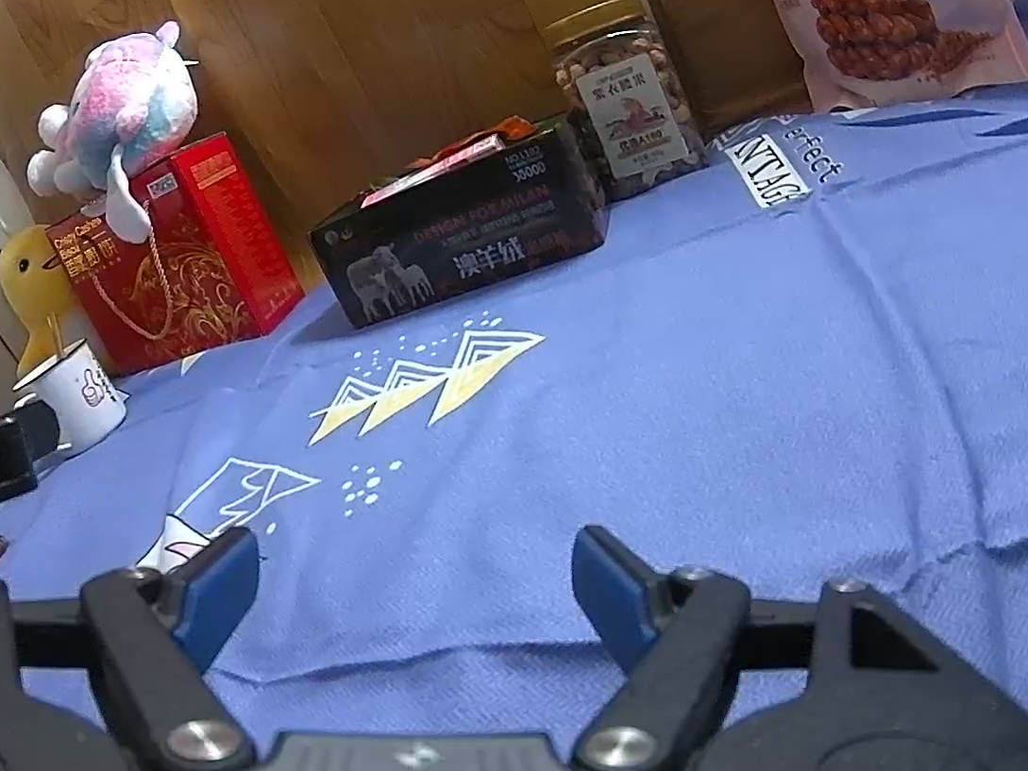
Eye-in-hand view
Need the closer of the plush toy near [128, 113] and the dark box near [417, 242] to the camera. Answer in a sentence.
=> The nearer to the camera, of the plush toy near [128, 113] and the dark box near [417, 242], is the dark box.
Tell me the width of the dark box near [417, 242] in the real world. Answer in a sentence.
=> To grasp the dark box near [417, 242], the gripper must open about 90 mm.
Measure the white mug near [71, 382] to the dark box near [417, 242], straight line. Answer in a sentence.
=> Measured point to point, the white mug near [71, 382] and the dark box near [417, 242] are 345 mm apart.
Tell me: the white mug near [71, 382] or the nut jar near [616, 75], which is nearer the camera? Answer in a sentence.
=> Comparing how far the white mug near [71, 382] and the nut jar near [616, 75] are from the camera, the nearer is the nut jar.
